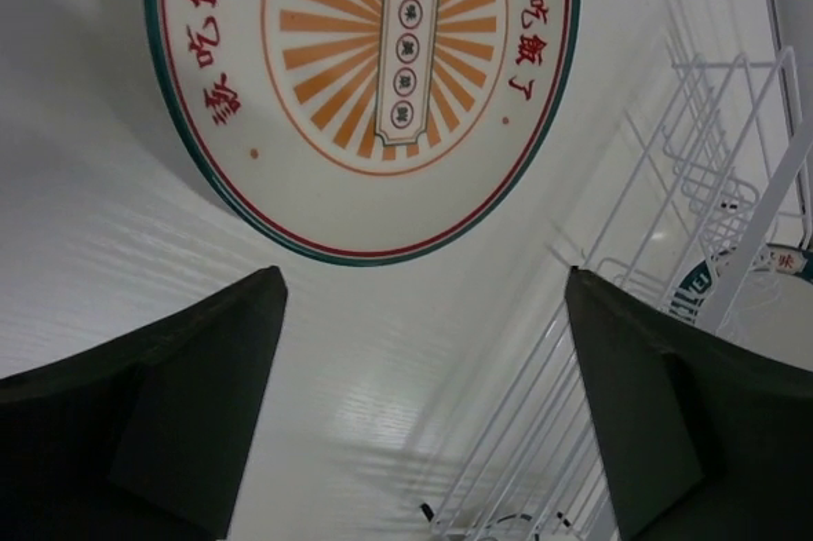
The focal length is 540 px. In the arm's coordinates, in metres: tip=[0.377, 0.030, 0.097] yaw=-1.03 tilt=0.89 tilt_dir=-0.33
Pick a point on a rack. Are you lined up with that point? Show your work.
Rack: pixel (764, 207)
Going straight down, the gripper lands at: (288, 211)
Offset right in the image ≈ 0.224 m
Offset up in the image ≈ -0.029 m
Image right, in the arm's axes = (cos(yaw), sin(yaw)) = (cos(-1.03), sin(-1.03)) = (0.515, -0.857)
Image up, in the arm's axes = (-sin(yaw), cos(yaw)) = (0.857, 0.515)
Move = offset right × image right + offset up × image up = 0.224 × (0.515, -0.857) + (-0.029) × (0.857, 0.515) = (0.091, -0.207) m
Goal = tip + move = (0.377, 0.030) + (0.091, -0.207) = (0.468, -0.177) m
Length of the move = √(0.091² + (-0.207)²) = 0.226 m
Lined up (within 0.02 m)? 0.226 ≥ 0.02, so no
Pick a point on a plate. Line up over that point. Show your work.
Plate: pixel (363, 39)
Going straight down, the gripper lands at: (288, 211)
Offset right in the image ≈ 0.043 m
Offset up in the image ≈ 0.059 m
Image right, in the arm's axes = (cos(yaw), sin(yaw)) = (cos(-1.03), sin(-1.03)) = (0.515, -0.857)
Image up, in the arm's axes = (-sin(yaw), cos(yaw)) = (0.857, 0.515)
Move = offset right × image right + offset up × image up = 0.043 × (0.515, -0.857) + 0.059 × (0.857, 0.515) = (0.073, -0.006) m
Goal = tip + move = (0.377, 0.030) + (0.073, -0.006) = (0.450, 0.024) m
Length of the move = √(0.073² + (-0.006)²) = 0.073 m
Already lined up (within 0.02 m)? 0.073 ≥ 0.02, so no
